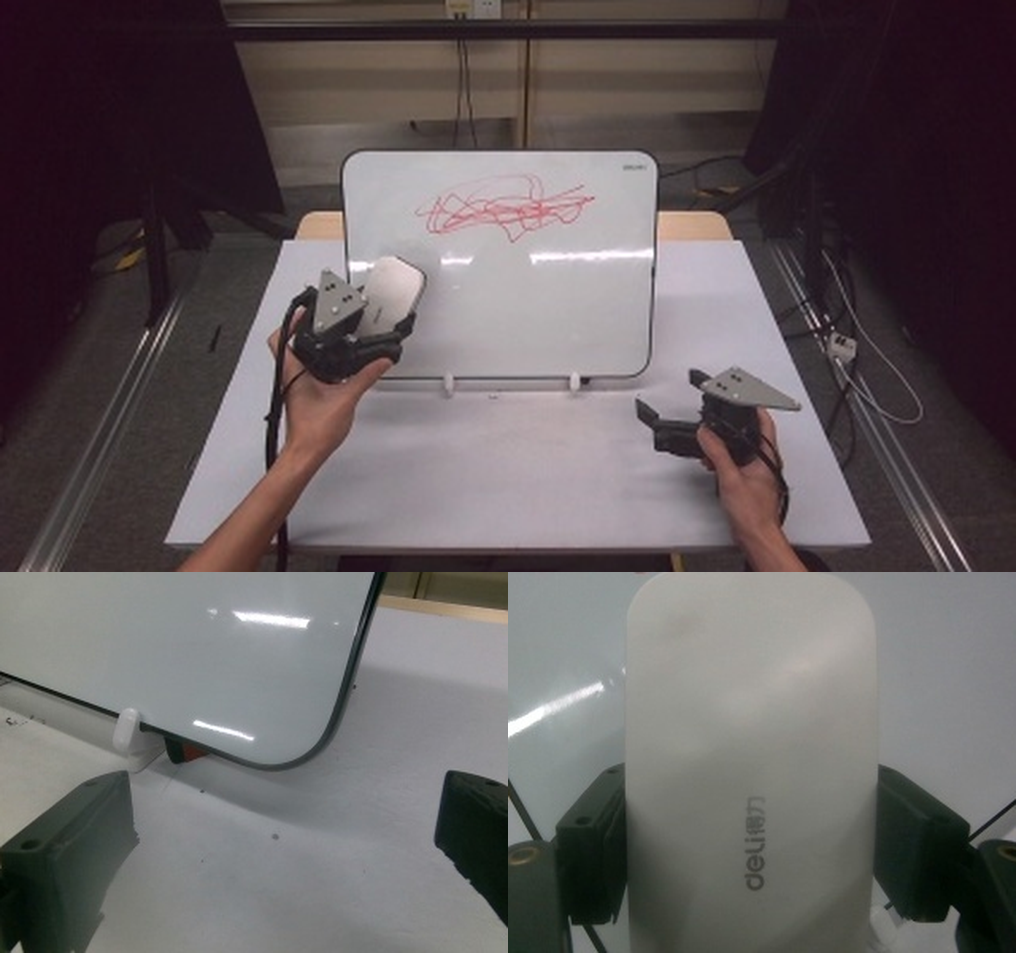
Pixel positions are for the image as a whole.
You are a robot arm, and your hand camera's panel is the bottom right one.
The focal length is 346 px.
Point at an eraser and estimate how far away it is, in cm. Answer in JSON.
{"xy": [748, 769], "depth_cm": 8.2}
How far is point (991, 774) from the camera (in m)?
0.225
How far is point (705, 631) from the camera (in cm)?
8.3
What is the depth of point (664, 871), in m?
0.085
